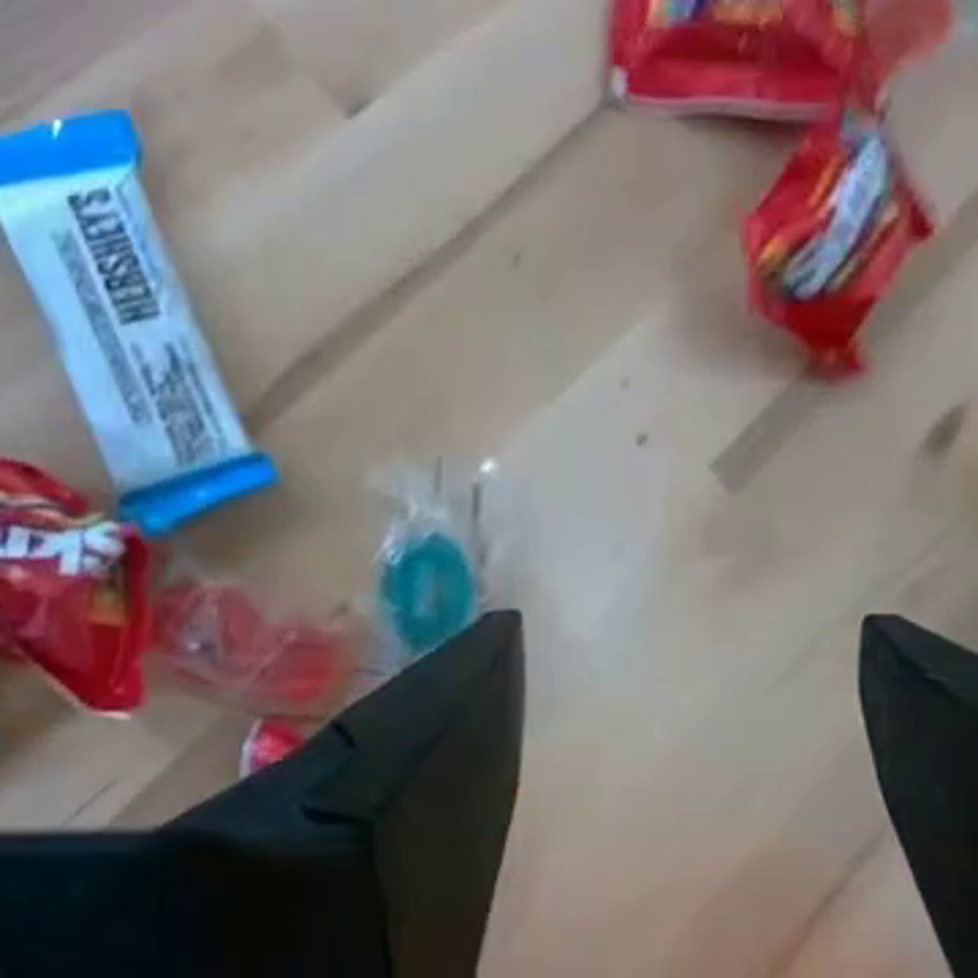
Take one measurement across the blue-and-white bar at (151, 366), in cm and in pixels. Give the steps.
Actual size ~ 9.3 cm
Edges: (40, 124), (215, 504)
Size in the image = sqrt((215 - 40)**2 + (504 - 124)**2) = 418 px
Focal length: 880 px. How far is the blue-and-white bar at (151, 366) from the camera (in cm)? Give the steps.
Depth = focal length * actual size / size in the image = 880 * 9.3 / 418 = 19.6 cm
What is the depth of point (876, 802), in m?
0.269
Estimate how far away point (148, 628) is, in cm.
19.3
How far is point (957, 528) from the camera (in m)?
0.279
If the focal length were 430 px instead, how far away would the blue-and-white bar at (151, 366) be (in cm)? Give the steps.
Depth = focal length * actual size / size in the image = 430 * 9.3 / 418 = 9.6 cm
